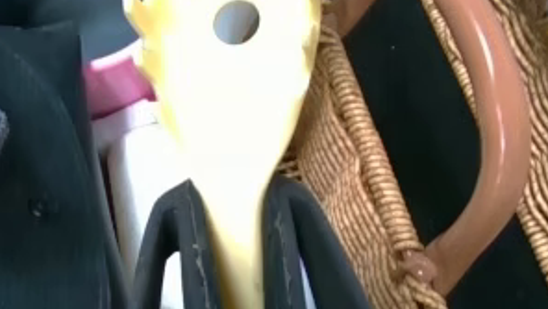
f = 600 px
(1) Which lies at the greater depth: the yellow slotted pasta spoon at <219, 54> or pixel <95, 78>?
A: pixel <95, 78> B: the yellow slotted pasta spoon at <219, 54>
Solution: A
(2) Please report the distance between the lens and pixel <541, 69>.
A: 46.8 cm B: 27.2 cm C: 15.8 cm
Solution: B
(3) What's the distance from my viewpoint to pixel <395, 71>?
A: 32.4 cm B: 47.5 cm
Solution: A
